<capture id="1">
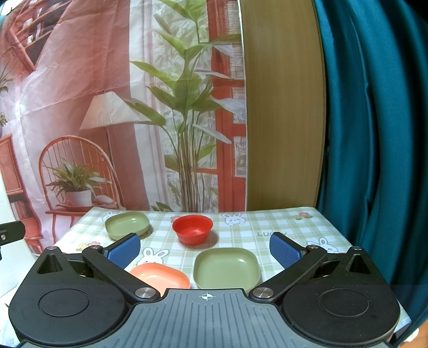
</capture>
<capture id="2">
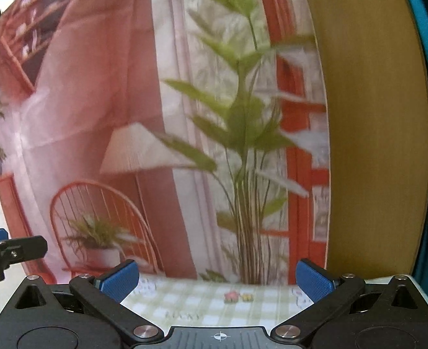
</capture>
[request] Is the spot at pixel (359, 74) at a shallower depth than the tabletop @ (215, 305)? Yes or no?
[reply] Yes.
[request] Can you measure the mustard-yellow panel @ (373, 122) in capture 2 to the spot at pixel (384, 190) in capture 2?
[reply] ~7.1 inches.
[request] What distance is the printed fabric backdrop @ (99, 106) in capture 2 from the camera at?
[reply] ~23.7 inches.
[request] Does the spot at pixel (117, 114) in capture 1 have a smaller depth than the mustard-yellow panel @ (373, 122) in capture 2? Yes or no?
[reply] No.
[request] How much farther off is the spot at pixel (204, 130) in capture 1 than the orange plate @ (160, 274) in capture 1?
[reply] ~9.8 inches.
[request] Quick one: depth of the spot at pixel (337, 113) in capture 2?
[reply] ~20.3 inches.
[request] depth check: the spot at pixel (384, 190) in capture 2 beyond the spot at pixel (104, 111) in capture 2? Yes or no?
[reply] No.
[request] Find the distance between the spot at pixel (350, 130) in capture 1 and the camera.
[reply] ~21.6 inches.
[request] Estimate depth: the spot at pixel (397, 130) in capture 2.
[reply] ~18.8 inches.
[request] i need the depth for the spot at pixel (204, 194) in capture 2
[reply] ~24.5 inches.
